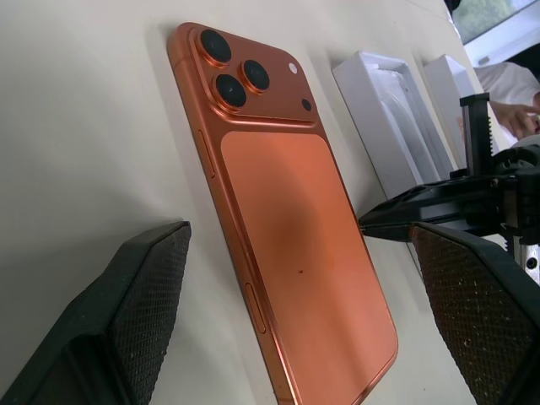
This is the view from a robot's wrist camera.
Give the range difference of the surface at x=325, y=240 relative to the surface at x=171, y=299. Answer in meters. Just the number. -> 0.054
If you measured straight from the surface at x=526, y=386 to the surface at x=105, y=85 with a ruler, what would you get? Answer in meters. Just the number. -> 0.127
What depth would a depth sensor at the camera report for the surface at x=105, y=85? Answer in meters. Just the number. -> 0.102
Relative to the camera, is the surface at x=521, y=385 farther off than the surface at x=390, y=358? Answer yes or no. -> No
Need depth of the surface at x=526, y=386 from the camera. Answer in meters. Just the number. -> 0.057
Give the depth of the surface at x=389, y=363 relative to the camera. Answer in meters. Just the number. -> 0.144
